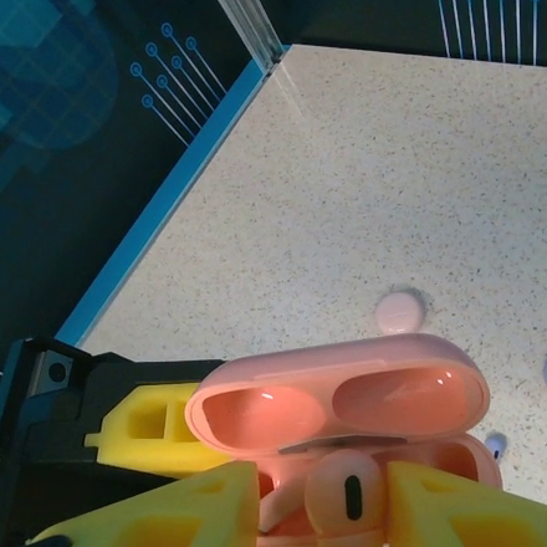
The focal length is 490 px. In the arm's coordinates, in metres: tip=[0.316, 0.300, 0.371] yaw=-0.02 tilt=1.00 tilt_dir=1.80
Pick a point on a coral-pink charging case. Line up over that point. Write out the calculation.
Coral-pink charging case: pixel (404, 397)
Where the gripper would land: (321, 484)
Error right in the image ≈ 0.017 m
Error up in the image ≈ 0.016 m
Image right, in the arm's axes = (cos(yaw), sin(yaw)) = (cos(-0.02), sin(-0.02)) = (1.000, -0.020)
Image up, in the arm's axes = (-sin(yaw), cos(yaw)) = (0.020, 1.000)
Move = error right × image right + error up × image up = 0.017 × (1.000, -0.020) + 0.016 × (0.020, 1.000) = (0.017, 0.016) m
Target = tip + move = (0.316, 0.300) + (0.017, 0.016) = (0.333, 0.316) m
Distance to move = √(0.017² + 0.016²) = 0.023 m
Lined up before the move (within 0.02 m)? 0.023 ≥ 0.02, so no
